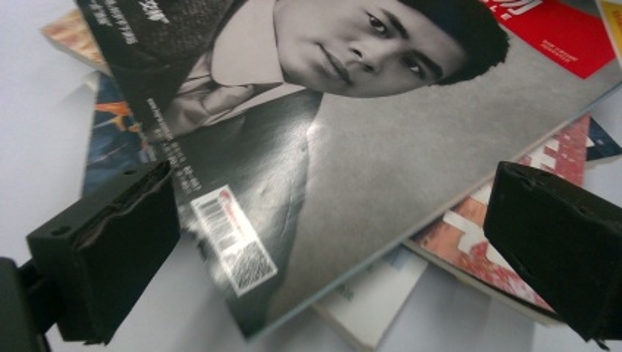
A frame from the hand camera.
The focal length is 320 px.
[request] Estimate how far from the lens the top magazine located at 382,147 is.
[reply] 13.6 centimetres.
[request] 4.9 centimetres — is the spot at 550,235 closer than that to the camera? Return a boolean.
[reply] False
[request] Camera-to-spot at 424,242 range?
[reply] 12.4 centimetres.
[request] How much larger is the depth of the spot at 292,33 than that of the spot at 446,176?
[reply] 3.1 centimetres.
